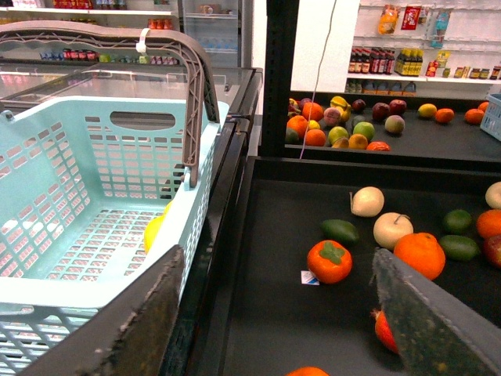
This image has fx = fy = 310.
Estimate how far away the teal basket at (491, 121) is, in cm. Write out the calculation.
Real size ≈ 17.1 cm
Edges: (490, 95), (490, 134)
Apparent size = 134 - 95 = 39 px
Distance from the camera = focal length · real size / apparent size = 310 · 17.1 / 39 = 135.9 cm
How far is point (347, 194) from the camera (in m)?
0.901
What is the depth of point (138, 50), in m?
0.262
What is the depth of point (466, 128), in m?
1.440
